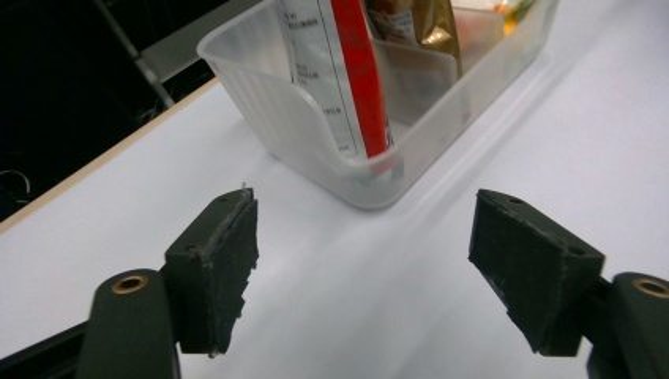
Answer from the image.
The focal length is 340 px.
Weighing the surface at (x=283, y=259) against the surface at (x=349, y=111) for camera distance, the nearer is the surface at (x=349, y=111).
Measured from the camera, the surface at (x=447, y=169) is 0.221 m away.
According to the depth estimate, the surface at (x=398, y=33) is 0.199 m from the camera.
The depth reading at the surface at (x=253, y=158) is 0.275 m.
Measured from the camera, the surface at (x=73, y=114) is 1.215 m away.
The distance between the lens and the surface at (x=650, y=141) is 0.199 m.
